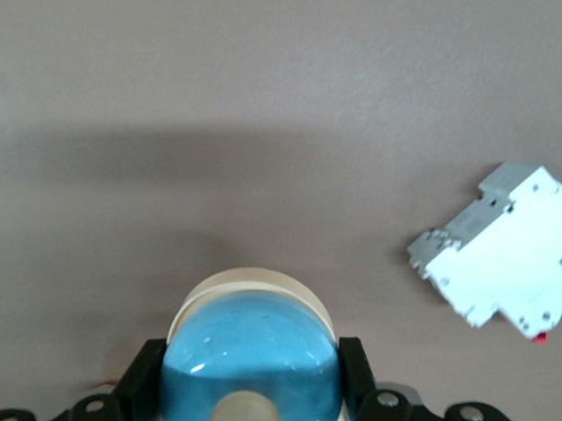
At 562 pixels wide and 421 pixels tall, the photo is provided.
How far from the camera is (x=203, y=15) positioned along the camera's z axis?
22.5 centimetres

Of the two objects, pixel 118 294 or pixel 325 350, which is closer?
pixel 325 350

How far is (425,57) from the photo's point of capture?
0.744ft

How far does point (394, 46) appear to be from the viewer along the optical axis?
22.6 cm

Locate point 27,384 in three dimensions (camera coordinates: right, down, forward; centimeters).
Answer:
(-15.3, 10.5, 26.6)

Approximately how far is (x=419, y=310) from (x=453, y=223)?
0.06 m

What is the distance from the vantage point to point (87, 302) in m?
0.26

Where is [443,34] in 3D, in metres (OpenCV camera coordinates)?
(0.085, -0.092, 0.224)

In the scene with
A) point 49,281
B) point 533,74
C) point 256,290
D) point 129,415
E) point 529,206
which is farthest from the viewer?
point 49,281

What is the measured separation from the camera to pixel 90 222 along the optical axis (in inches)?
9.71

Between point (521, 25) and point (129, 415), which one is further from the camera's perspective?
point (521, 25)

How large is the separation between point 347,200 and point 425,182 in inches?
1.72

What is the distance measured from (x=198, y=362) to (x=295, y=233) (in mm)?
127

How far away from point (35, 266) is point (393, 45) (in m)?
0.23

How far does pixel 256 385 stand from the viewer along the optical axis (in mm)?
125

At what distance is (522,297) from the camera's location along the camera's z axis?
215 mm

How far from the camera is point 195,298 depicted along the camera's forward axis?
0.491ft
